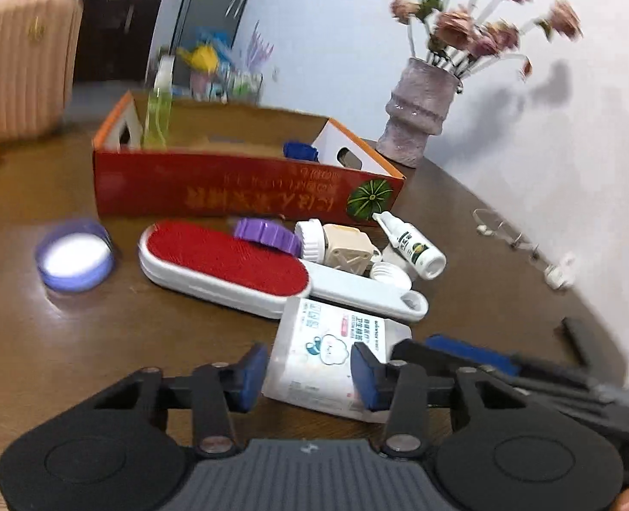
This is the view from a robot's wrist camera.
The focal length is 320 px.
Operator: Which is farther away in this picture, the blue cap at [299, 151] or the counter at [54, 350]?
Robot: The blue cap.
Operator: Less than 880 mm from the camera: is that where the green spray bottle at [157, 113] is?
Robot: Yes.
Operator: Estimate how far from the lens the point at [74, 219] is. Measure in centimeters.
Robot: 23.8 cm.
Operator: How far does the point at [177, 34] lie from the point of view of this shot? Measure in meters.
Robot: 2.165 m.
